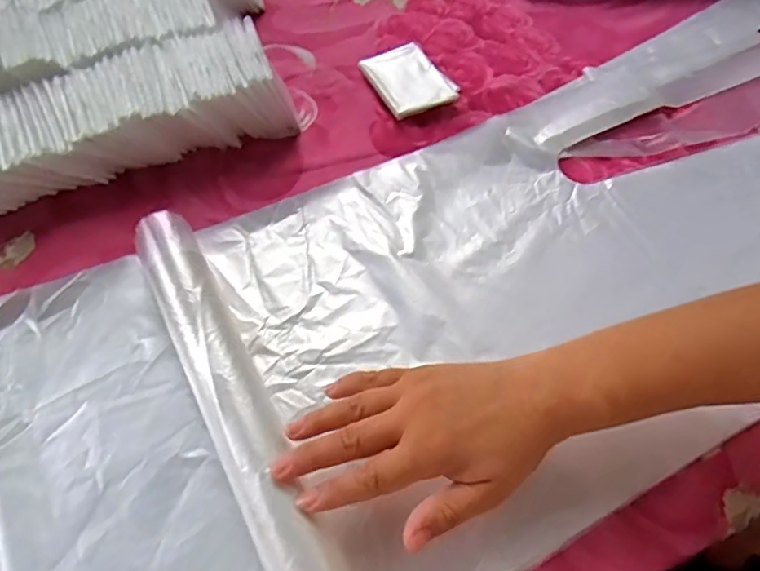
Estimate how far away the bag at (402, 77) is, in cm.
51.2
